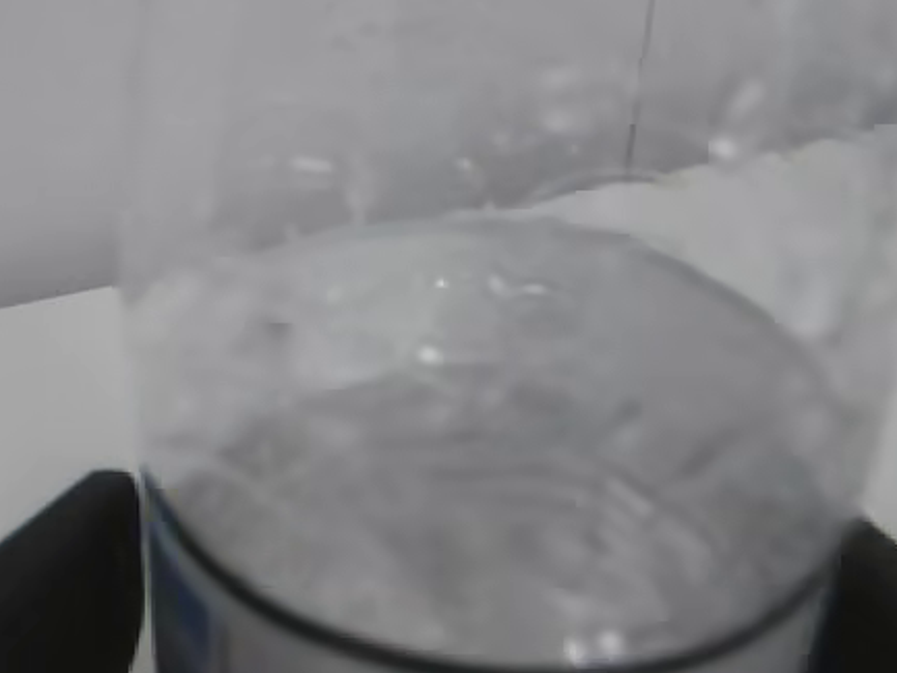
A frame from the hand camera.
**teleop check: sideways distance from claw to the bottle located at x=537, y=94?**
Should be 1.6 inches right.

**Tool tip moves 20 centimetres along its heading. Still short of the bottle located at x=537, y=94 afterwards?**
Yes

